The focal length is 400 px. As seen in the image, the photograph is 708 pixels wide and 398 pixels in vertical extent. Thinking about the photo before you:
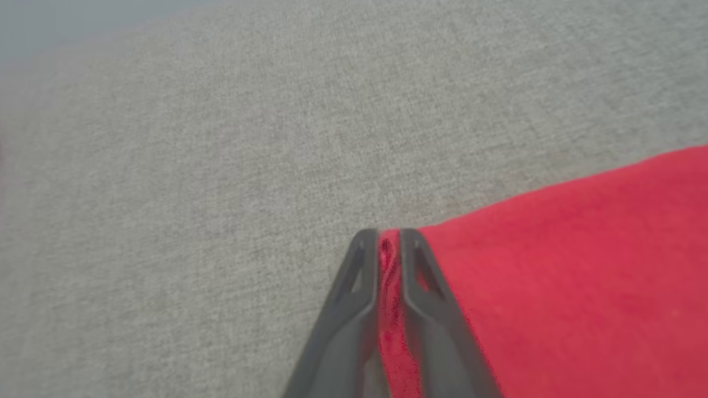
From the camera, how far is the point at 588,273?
0.09m

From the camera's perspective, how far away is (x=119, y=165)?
152mm

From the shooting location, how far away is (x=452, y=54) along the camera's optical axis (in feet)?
0.47

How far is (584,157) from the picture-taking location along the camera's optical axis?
106 mm

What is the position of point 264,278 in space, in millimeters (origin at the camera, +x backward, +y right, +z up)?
(-110, -23, -21)

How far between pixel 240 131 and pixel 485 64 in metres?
0.09

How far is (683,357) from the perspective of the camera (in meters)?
0.07

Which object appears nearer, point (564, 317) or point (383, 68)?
point (564, 317)

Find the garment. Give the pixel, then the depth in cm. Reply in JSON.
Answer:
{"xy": [689, 267], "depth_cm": 8.0}

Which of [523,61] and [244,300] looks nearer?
[244,300]

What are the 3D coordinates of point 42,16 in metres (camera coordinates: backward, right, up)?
(-0.468, -0.348, 0.205)

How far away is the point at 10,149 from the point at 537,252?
20.8 centimetres

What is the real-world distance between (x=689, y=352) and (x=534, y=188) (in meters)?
0.05

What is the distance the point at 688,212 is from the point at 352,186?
86 mm

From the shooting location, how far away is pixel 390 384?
0.08 meters

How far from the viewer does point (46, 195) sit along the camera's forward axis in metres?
0.15

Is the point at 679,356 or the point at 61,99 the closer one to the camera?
the point at 679,356

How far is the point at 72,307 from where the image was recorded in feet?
0.40
